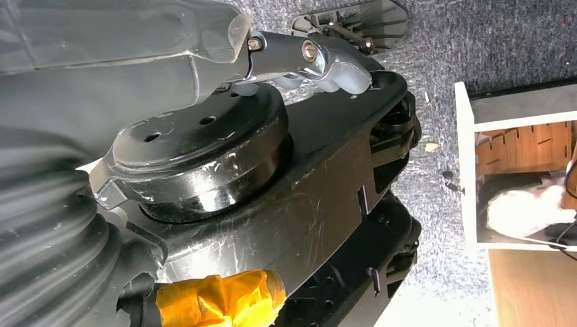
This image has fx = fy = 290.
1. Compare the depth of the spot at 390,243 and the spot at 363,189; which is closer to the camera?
spot at 363,189
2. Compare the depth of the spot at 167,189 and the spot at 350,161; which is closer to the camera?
spot at 167,189
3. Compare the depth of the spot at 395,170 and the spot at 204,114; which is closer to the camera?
spot at 204,114
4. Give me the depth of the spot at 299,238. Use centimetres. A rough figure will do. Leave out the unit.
27
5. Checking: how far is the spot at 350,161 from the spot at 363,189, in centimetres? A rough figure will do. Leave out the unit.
5
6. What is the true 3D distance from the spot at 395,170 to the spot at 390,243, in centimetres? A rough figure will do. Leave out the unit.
16
